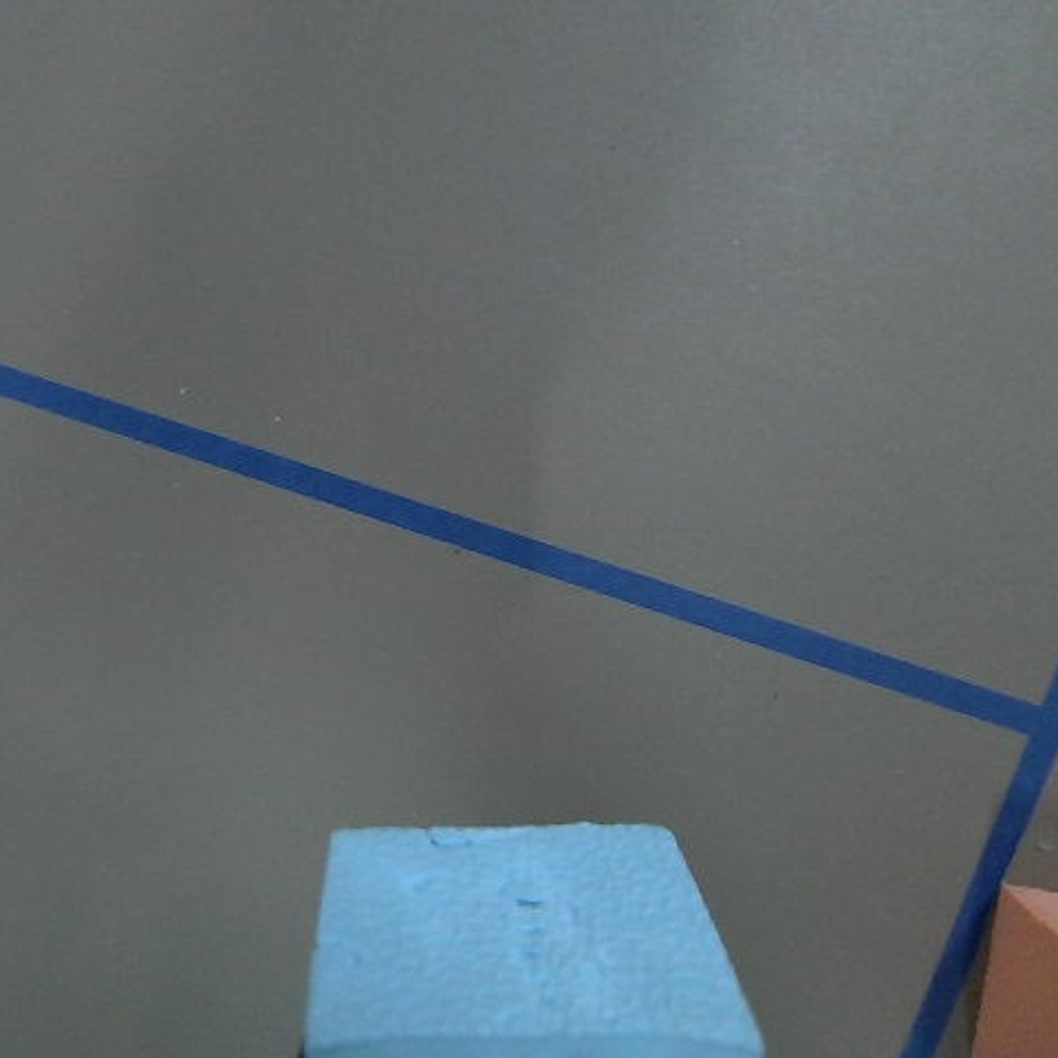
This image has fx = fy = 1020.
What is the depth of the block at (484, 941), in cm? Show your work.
Actual size ≈ 4.7 cm
Opposite edges: (318, 941), (719, 941)
Size in the image = 719 - 318 = 401 px
Depth = focal length × actual size / size in the image = 1020 × 4.7 / 401 = 12.0 cm
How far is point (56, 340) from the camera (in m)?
0.333
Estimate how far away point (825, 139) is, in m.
0.309
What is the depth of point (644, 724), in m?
0.329
